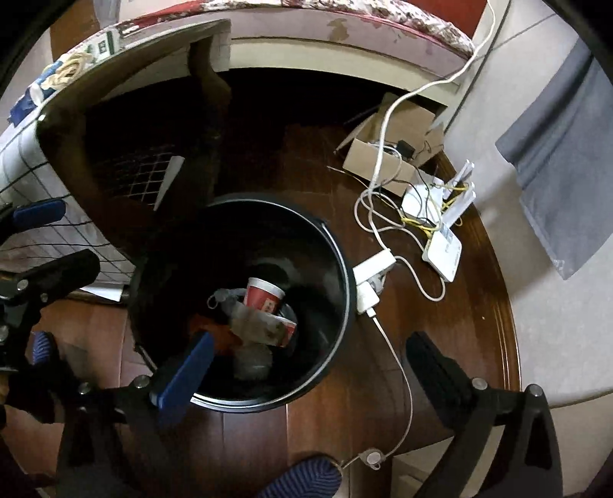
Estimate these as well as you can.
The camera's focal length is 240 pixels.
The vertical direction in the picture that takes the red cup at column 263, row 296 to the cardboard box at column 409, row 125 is up.
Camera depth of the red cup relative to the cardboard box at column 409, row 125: closer.
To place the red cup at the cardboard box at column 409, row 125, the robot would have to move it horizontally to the right in the image.
